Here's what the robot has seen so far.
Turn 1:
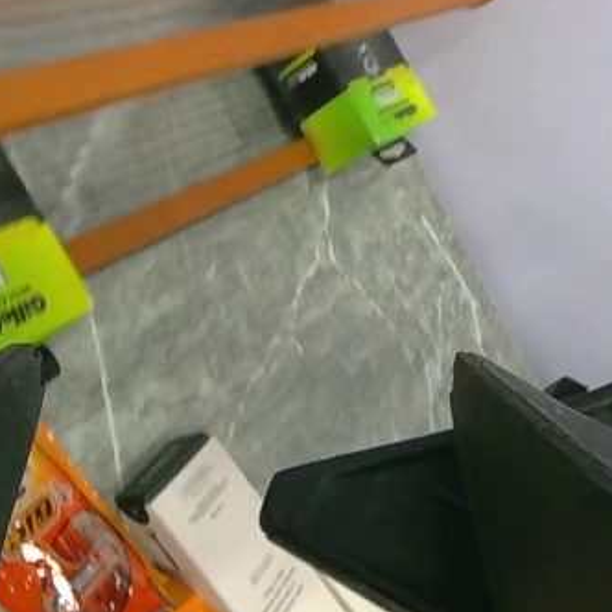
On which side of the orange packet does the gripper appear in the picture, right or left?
right

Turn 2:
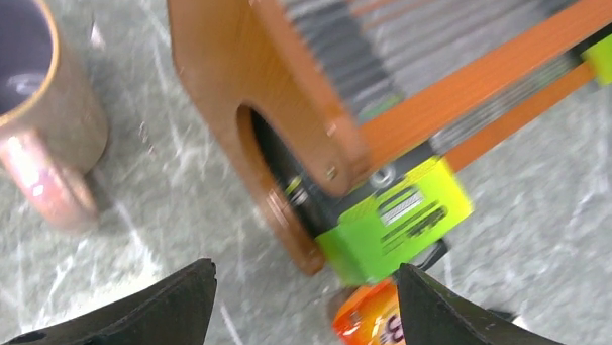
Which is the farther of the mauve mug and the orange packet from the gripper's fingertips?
orange packet

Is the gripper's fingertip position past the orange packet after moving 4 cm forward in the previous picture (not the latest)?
Yes.

